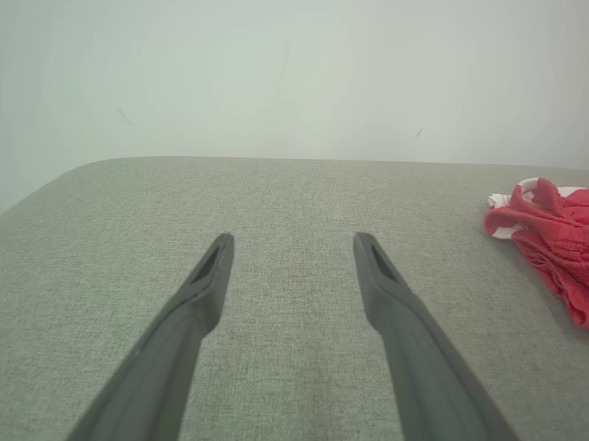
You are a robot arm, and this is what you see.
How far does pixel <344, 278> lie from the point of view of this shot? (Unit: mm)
234mm
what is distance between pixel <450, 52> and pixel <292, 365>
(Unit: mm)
626mm
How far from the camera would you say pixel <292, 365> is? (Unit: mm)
180mm
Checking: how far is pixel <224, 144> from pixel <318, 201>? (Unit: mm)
386mm
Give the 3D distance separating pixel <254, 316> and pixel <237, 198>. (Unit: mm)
164mm
